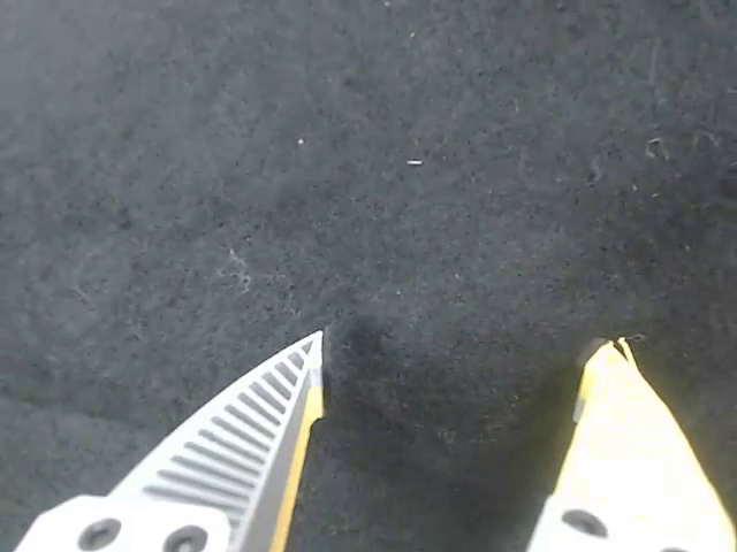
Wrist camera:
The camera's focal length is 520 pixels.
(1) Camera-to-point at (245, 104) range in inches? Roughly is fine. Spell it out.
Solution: five inches
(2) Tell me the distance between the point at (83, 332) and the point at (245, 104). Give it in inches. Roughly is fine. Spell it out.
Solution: three inches
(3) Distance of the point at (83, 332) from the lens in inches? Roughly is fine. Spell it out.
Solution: five inches
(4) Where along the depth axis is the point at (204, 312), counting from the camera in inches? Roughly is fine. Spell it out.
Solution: five inches
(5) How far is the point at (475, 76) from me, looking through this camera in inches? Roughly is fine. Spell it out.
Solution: five inches
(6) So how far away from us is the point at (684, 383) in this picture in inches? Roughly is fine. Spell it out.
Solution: five inches
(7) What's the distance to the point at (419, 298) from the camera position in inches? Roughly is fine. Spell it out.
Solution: five inches
